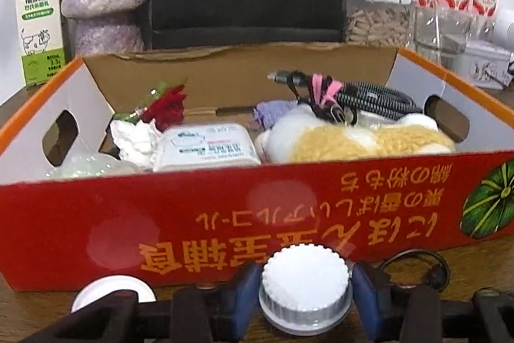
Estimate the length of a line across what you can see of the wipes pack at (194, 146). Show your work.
Physical size: about 6.0 cm
Endpoints: (155, 150), (252, 142)
Size in pixels = sqrt((252 - 155)^2 + (150 - 142)^2) = 97 px
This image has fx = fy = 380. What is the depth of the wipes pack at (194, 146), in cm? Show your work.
Distance = focal length * physical size / size in pixels = 380 * 6.0 / 97 = 23.5 cm
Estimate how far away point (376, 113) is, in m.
0.248
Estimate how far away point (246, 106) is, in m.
0.376
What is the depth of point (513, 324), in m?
0.080
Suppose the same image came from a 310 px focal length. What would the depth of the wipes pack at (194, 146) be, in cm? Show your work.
Distance = focal length * physical size / size in pixels = 310 * 6.0 / 97 = 19.2 cm
